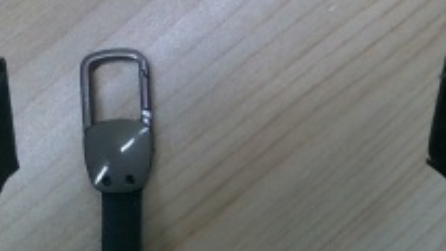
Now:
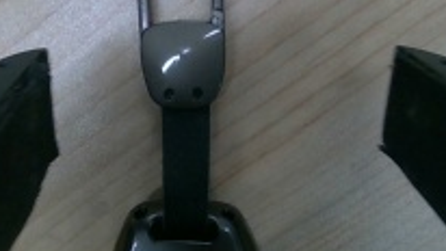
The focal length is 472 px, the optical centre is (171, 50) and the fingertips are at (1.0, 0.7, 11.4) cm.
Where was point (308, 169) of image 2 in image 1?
[231, 244]
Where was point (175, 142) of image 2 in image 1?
[111, 222]
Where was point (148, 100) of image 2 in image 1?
[91, 187]
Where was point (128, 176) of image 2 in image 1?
out of view
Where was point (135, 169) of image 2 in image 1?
[82, 250]
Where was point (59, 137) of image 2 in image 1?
[16, 224]
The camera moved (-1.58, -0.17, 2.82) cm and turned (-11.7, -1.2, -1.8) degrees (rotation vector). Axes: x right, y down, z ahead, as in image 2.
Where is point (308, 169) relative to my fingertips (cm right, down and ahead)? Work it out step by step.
In image 1: (231, 244)
Lens distortion: small
Corrected for the turn = (231, 244) rotated by (11.7, 1.2, 1.8) degrees = (233, 141)
Disparity in x = 233 - 308 = -75 px
Pixels from centre = 233 - 171 = 62 px
Depth = (focal length × move right - pixels from centre × move ahead) / disparity = (472 × (-1.58) - 62 × 2.82) / (-75) = (-745.76 - 174.84) / (-75) = -920.6 / (-75) = 12.3 cm
Right of the camera = (x - centre x) × depth / focal length = (308 - 171) × 12.3 / 472 = 3.6 cm
Down from the camera = (y - centre y) × depth / focal length = (169 - 50) × 12.3 / 472 = 3.1 cm
Offset = (right, down, depth) - fingertips = (3.6, 3.1, 12.3) - (1.0, 0.7, 11.4) = (2.6, 2.4, 0.9) cm
Between the fingers? no
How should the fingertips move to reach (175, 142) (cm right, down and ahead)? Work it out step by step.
In image 1: (111, 222)
Lens distortion: small
Corrected for the turn = (111, 222) rotated by (11.7, 1.2, 1.8) degrees = (120, 117)
Disparity in x = 120 - 175 = -55 px
Pixels from centre = 120 - 171 = -51 px
Depth = (focal length × move right - pixels from centre × move ahead) / disparity = (472 × (-1.58) - (-51) × 2.82) / (-55) = (-745.76 - (-143.82)) / (-55) = -601.94 / (-55) = 10.9 cm
Right of the camera = (x - centre x) × depth / focal length = (175 - 171) × 10.9 / 472 = 0.1 cm
Down from the camera = (y - centre y) × depth / focal length = (142 - 50) × 10.9 / 472 = 2.1 cm
Offset = (right, down, depth) - fingertips = (0.1, 2.1, 10.9) - (1.0, 0.7, 11.4) = (-0.9, 1.4, -0.5) cm
Between the fingers? maybe
